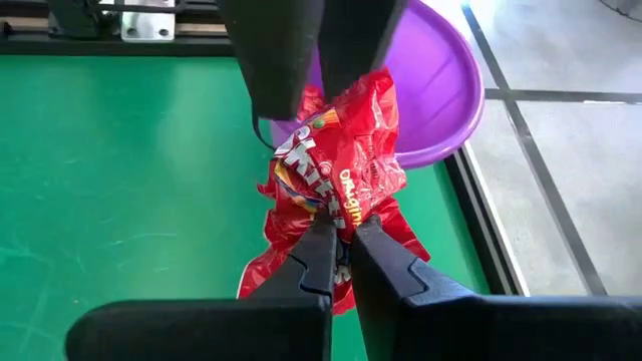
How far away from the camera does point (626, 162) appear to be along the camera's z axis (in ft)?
5.39

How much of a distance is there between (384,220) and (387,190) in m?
0.01

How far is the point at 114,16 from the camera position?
338 millimetres

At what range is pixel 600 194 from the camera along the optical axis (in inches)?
59.78

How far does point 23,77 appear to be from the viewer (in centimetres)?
31.1

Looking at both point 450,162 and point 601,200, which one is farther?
point 601,200

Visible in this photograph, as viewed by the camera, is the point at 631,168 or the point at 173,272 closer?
the point at 173,272

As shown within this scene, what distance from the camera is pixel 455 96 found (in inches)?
9.50

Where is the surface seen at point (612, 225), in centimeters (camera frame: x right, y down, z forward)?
(131.7, 20.9, 145.1)

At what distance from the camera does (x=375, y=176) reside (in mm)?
107

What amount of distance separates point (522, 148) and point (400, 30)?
5.112 feet

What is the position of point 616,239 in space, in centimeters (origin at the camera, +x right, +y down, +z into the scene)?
(130.7, 26.6, 142.1)

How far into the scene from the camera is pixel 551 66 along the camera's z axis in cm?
187.6

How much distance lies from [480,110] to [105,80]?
345 mm

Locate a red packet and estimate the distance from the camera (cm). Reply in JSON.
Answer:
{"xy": [336, 186], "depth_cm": 9.9}

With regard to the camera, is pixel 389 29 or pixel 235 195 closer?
pixel 389 29

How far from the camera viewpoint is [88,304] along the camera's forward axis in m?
0.24

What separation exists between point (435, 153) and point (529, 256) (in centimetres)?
138.3
